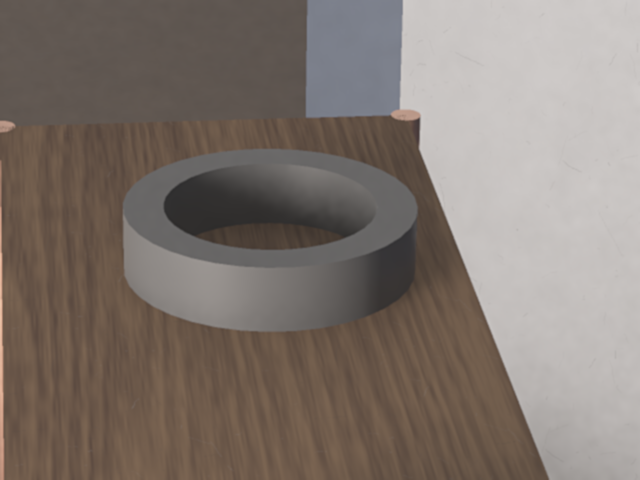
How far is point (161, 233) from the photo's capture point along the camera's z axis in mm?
894

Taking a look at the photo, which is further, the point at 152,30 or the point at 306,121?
the point at 152,30

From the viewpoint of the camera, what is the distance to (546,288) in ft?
6.859

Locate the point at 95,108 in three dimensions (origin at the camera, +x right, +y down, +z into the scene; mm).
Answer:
(-358, -210, 4126)

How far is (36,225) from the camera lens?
95.7 cm

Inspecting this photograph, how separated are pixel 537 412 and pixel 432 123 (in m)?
0.255

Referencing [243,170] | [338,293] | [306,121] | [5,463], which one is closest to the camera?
[5,463]

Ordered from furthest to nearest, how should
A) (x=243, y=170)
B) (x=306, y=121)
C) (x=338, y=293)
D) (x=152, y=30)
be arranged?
(x=152, y=30)
(x=306, y=121)
(x=243, y=170)
(x=338, y=293)

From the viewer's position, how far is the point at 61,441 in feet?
2.651

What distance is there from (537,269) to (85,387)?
1277 millimetres

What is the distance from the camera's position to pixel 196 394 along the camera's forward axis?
838 millimetres

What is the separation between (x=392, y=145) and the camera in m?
1.033

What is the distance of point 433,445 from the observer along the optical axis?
809 millimetres

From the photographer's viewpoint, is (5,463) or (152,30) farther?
(152,30)

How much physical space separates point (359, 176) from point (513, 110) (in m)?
1.131

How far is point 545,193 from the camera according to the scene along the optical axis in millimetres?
2061

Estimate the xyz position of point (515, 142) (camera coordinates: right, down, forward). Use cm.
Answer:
(15.7, -7.8, 207.0)

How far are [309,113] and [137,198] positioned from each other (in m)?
3.137

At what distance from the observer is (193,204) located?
94.5cm

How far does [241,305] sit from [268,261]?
1.8 cm

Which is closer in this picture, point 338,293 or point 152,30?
point 338,293

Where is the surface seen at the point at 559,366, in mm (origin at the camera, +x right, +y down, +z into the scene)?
(195, 103, 2105)

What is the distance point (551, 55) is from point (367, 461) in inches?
48.98
